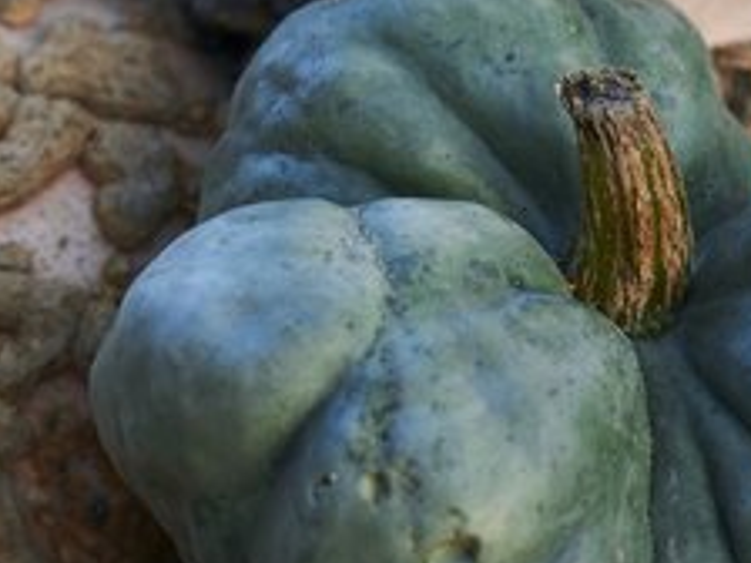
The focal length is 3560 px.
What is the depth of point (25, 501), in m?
0.770
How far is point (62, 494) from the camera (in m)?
0.772
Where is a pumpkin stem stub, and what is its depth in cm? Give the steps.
Location: (628, 202)
Endpoints: (605, 72), (648, 336)
Apparent span = √((648 − 605)² + (336 − 72)²) = 267 px
Actual span ≈ 5.3 cm
Distance from the camera = focal length × actual span ÷ apparent span = 3560 × 5.3 ÷ 267 = 70.7 cm
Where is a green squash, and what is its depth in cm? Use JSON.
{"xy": [605, 467], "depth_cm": 67.9}
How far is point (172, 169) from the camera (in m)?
0.806
